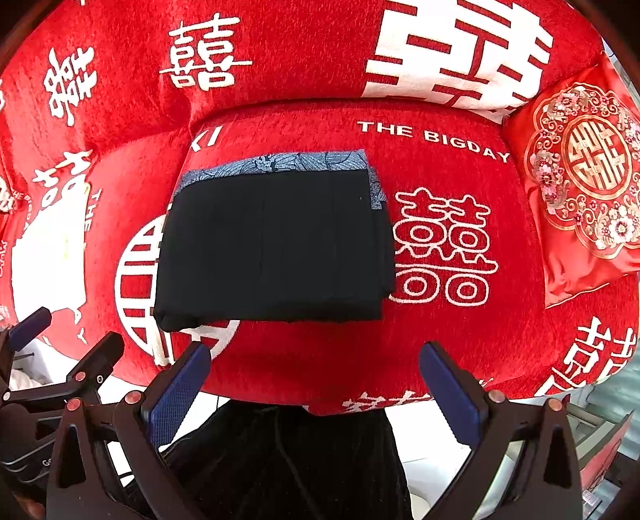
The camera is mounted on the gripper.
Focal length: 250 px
[INFO] lens-to-folded pants at [276, 243] distance: 26.0 cm
[INFO] depth to the spot at pixel [268, 318]: 25.2 cm
[INFO] camera-to-red sofa at [461, 334] distance: 29.8 cm
[INFO] the spot at pixel [443, 146] to the spot at pixel [398, 317] depth separation: 5.9 cm
[INFO] larger camera distance the spot at pixel [421, 121] or the spot at pixel [262, 188]: The spot at pixel [421, 121]
[INFO] distance camera to the spot at pixel [424, 258]: 31.5 cm
[INFO] the spot at pixel [321, 282] z-depth: 25.2 cm
[INFO] est. distance the folded pants at [276, 243] to the red sofa at [461, 334]: 27.3 cm
